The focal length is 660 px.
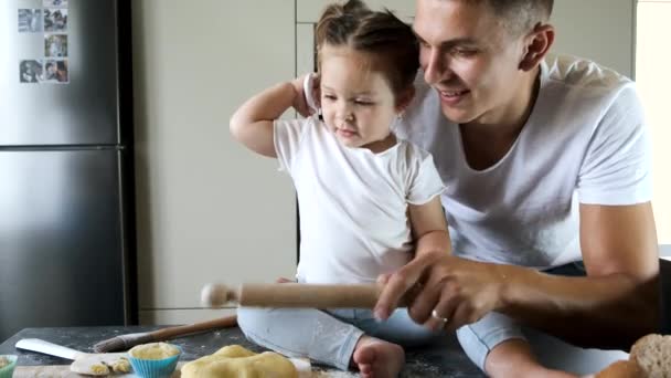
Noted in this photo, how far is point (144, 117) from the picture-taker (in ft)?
6.79

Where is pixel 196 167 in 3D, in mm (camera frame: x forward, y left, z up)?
(2084, 436, 68)

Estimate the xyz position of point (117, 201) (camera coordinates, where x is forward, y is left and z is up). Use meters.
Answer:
(2.03, 0.67, -0.04)

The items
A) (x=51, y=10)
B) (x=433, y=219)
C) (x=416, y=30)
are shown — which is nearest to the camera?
(x=416, y=30)

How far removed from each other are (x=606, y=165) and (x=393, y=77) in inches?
15.5

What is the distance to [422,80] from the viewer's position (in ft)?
4.17

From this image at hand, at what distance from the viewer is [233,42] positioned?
2068 millimetres

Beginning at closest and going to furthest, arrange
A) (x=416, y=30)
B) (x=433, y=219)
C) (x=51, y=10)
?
(x=416, y=30) → (x=433, y=219) → (x=51, y=10)

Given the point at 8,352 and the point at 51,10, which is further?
the point at 51,10

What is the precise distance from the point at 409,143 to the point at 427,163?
6cm

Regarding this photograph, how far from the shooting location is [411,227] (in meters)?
1.28

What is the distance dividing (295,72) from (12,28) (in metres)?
0.88

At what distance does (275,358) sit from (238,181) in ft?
3.96

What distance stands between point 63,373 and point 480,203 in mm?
783

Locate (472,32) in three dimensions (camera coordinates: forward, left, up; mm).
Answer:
(988, -205, 233)

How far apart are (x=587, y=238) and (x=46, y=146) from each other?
5.35 ft

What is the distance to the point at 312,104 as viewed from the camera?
130 centimetres

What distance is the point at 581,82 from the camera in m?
1.20

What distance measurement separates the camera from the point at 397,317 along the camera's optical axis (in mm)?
1224

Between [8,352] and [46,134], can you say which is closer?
[8,352]

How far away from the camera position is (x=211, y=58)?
207 centimetres

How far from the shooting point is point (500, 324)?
1.07 meters

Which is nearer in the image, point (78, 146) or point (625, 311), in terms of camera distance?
point (625, 311)
